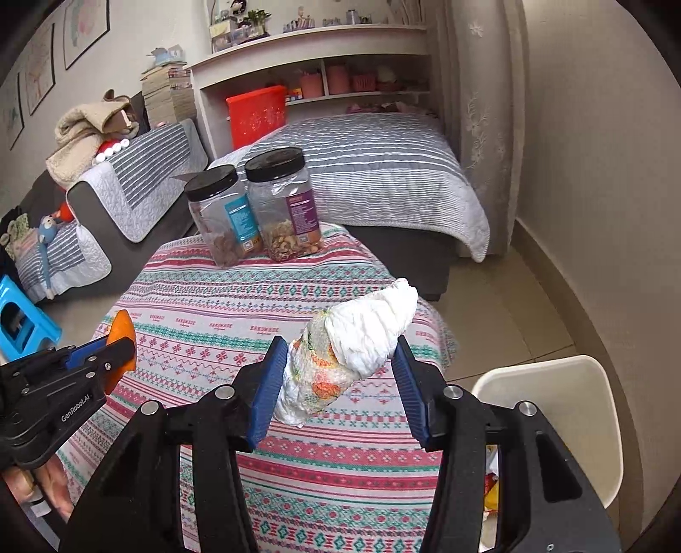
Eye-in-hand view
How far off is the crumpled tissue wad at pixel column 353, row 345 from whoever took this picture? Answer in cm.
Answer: 10.2 cm.
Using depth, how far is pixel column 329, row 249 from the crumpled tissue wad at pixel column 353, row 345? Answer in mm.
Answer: 333 mm.
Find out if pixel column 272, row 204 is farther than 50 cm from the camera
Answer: No.
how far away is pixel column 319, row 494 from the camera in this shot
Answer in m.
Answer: 0.183 m.
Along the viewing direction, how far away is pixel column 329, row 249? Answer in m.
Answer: 0.426 m.
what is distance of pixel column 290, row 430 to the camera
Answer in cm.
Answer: 23.3 cm.
